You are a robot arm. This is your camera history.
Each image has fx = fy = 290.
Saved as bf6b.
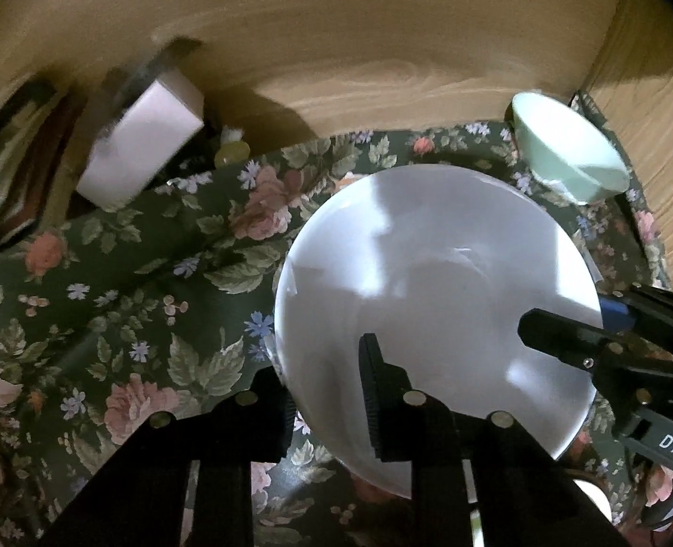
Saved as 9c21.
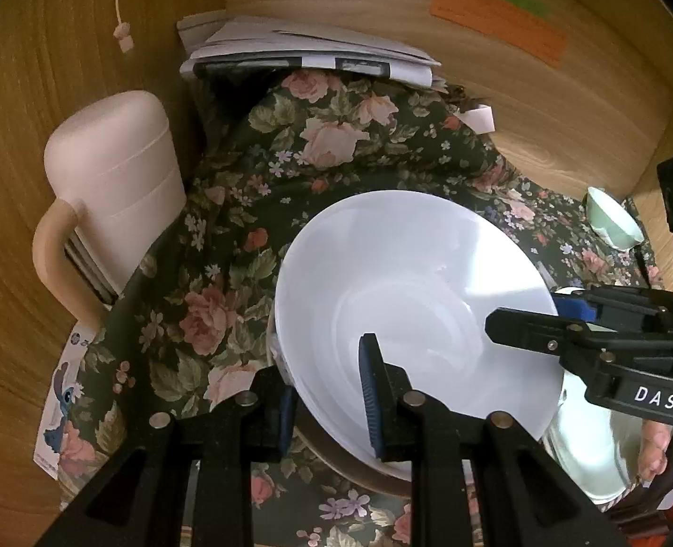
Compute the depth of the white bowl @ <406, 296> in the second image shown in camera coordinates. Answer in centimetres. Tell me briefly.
15.6 cm or so.
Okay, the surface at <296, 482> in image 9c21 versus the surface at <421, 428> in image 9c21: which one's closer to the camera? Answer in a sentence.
The surface at <421, 428> in image 9c21 is in front.
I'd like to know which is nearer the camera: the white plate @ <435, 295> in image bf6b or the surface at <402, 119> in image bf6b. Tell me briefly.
Should be the white plate @ <435, 295> in image bf6b.
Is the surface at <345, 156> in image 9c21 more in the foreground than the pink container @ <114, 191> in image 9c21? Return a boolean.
false
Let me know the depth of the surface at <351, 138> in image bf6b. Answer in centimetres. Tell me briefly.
Roughly 19.5 cm.
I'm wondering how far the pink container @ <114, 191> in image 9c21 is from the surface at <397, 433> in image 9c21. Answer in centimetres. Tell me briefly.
Roughly 15.8 cm in a straight line.
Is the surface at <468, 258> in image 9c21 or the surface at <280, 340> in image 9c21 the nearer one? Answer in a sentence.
The surface at <280, 340> in image 9c21 is closer.
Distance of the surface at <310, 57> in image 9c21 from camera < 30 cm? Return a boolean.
true
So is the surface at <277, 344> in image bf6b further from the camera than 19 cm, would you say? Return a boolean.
false
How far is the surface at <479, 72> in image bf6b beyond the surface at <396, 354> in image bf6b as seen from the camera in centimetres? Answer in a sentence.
Depth difference is 6.2 cm.
